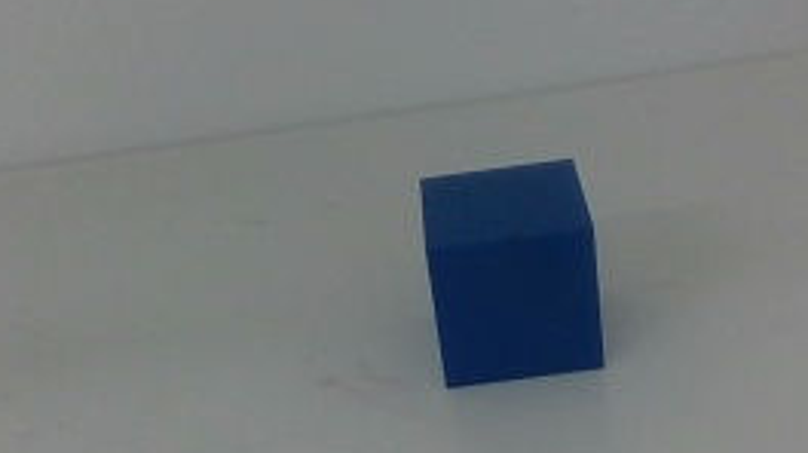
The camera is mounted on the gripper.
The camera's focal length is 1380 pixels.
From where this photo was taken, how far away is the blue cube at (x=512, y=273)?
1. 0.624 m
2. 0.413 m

2. 0.413 m

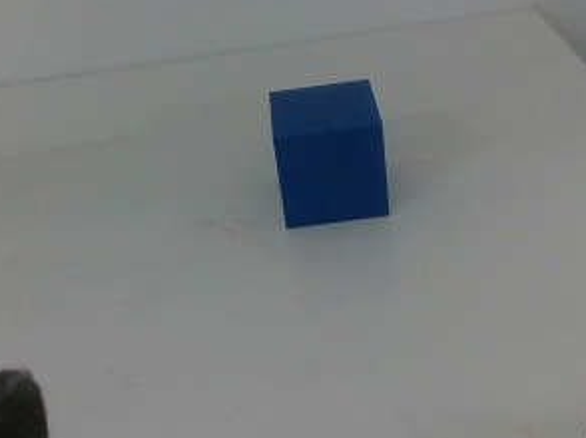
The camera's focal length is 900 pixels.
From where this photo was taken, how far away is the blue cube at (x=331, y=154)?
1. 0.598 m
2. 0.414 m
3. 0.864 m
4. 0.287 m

2. 0.414 m

